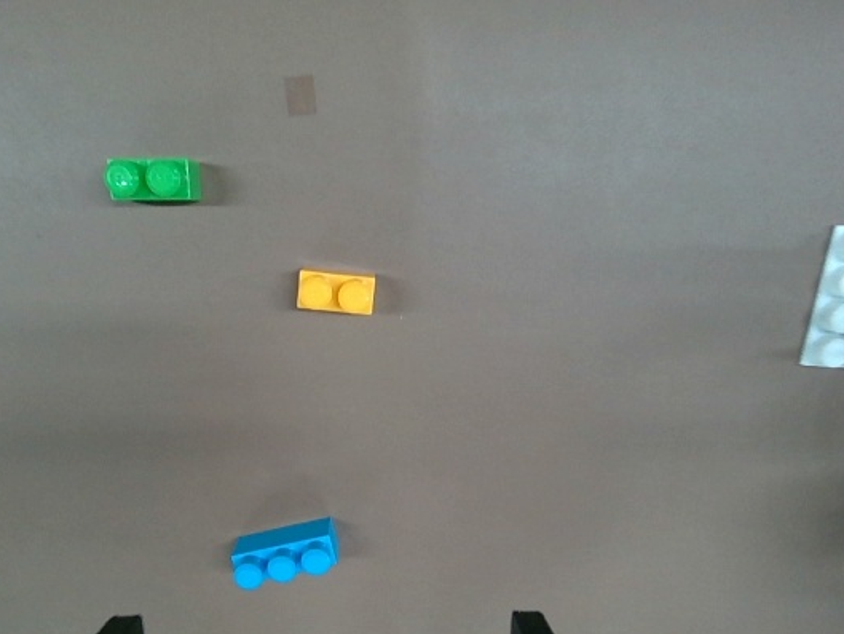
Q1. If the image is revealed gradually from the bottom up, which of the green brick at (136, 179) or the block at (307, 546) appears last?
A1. the green brick

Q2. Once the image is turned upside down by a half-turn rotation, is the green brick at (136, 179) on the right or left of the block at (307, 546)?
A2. right

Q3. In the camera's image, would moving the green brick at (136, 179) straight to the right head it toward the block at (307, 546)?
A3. yes

